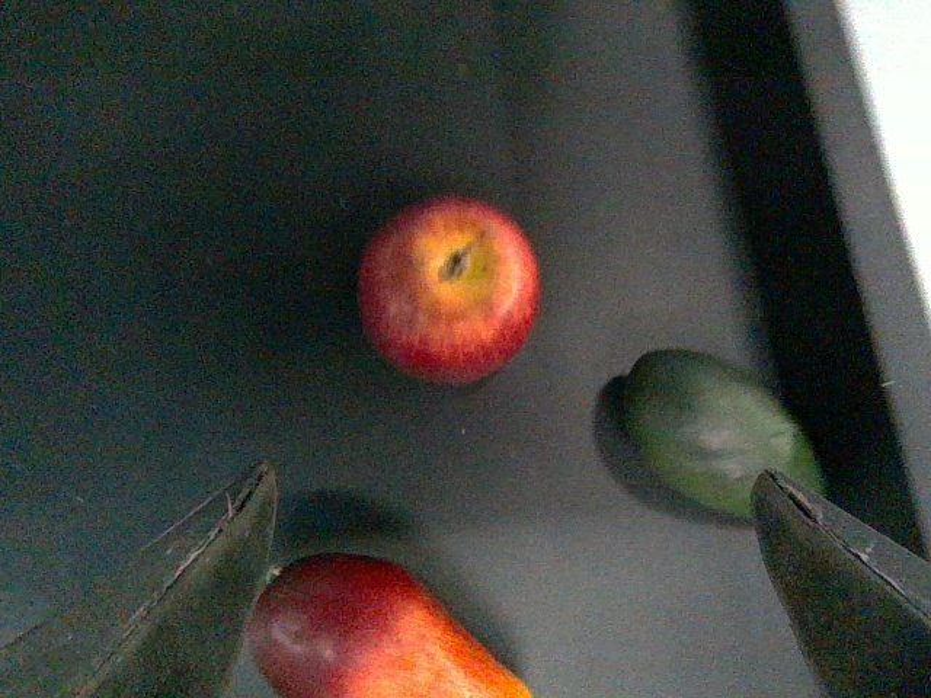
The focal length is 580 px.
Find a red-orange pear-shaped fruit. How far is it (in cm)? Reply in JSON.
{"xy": [373, 633], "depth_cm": 20.5}
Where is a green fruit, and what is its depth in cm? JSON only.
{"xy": [716, 432], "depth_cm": 23.2}
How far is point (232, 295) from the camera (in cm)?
28.3
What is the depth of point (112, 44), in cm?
31.5
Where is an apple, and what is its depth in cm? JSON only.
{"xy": [447, 288], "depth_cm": 21.8}
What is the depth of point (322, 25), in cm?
32.5
